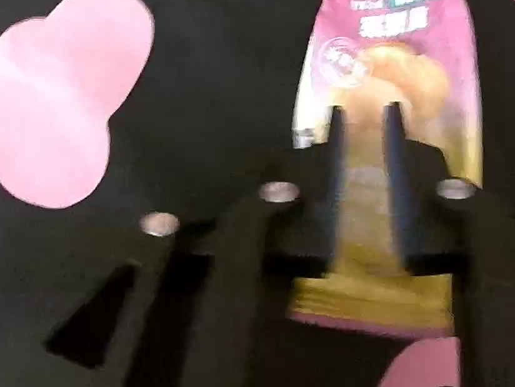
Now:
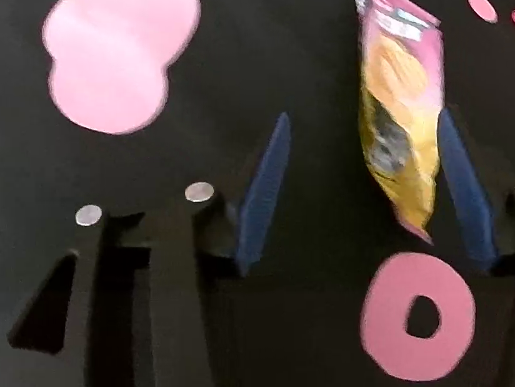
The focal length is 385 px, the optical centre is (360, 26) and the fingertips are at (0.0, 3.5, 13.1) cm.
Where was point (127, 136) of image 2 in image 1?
[66, 210]
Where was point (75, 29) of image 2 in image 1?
[10, 76]
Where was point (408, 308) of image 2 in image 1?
out of view
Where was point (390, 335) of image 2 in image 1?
out of view
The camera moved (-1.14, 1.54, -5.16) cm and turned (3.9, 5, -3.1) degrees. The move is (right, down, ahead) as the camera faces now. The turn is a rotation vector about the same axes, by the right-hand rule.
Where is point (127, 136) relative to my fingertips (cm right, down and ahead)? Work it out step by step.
Match in image 1: (66, 210)
Lens distortion: too large to triangulate
Depth ≈ 12.2 cm
Right of the camera ≈ -8.8 cm
Down from the camera ≈ 4.2 cm
Offset = (right, down, depth) - fingertips = (-8.8, 4.2, 12.2) - (0.0, 3.5, 13.1) = (-8.8, 0.7, -0.9) cm
Between the fingers? no
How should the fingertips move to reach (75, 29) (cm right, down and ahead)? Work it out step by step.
Match in image 1: (10, 76)
Lens distortion: too large to triangulate
Depth ≈ 13.4 cm
Right of the camera ≈ -12.5 cm
Down from the camera ≈ 0.1 cm
Offset = (right, down, depth) - fingertips = (-12.5, 0.1, 13.4) - (0.0, 3.5, 13.1) = (-12.5, -3.4, 0.3) cm
Between the fingers? no
